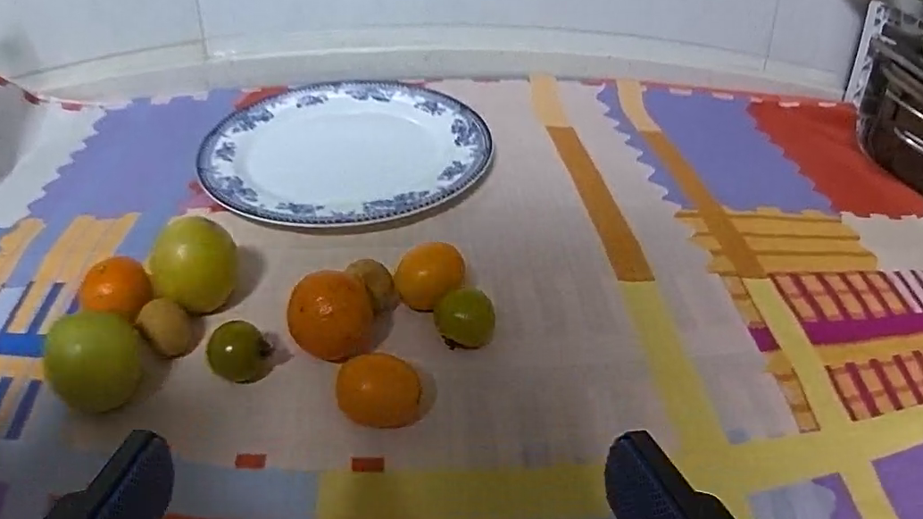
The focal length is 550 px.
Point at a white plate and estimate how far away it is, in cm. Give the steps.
Pixel: (334, 151)
Opposite edges: (197, 160), (492, 148)
Size in the image = sqrt((492 - 197)^2 + (160 - 148)^2) = 295 px
Physical size ≈ 21.8 cm
Depth = focal length * physical size / size in the image = 550 * 21.8 / 295 = 40.6 cm
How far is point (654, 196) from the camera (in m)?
0.36
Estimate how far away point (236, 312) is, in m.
0.28
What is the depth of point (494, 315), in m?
0.26
